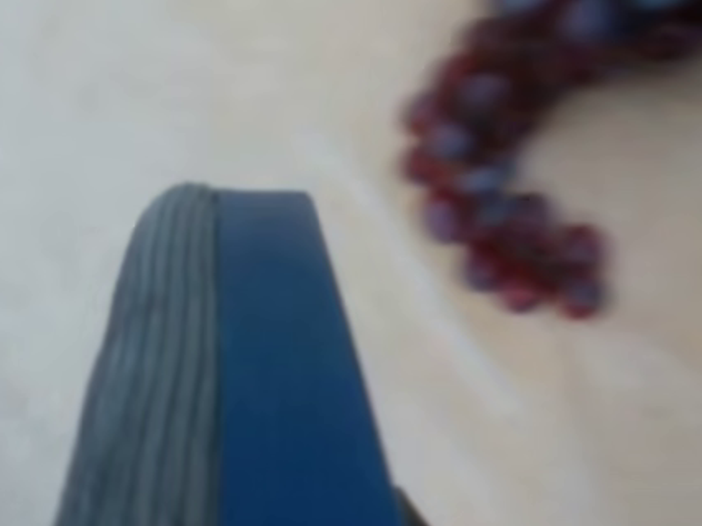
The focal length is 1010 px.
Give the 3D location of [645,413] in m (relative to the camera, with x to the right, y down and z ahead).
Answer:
(0.101, 0.052, 0.345)

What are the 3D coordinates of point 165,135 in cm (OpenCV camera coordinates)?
(-9.7, -6.6, 53.4)

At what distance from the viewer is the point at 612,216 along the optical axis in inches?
14.31

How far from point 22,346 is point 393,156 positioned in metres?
0.28

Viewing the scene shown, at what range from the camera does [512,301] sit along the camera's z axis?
0.37 metres

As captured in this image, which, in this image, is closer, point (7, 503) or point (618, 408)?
point (618, 408)

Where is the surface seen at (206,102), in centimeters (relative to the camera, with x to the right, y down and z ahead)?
(-7.3, -8.0, 51.6)

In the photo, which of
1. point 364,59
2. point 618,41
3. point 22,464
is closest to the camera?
point 618,41

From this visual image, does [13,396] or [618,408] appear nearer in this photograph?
[618,408]

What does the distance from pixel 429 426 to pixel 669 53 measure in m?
0.17

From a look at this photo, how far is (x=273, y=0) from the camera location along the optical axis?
494 mm

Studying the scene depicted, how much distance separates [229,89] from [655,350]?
0.845ft

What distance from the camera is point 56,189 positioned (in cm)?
59.1

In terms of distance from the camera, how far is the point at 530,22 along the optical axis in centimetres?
35.8

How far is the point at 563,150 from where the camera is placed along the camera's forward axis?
0.38 metres

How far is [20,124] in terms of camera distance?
626 mm

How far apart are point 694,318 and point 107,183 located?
0.34 metres

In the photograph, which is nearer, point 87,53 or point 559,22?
point 559,22

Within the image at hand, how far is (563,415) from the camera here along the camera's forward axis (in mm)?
364

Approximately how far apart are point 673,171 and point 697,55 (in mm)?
40

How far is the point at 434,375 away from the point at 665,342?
96 mm

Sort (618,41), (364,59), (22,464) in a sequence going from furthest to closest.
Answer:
(22,464)
(364,59)
(618,41)

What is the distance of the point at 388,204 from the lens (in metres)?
0.43
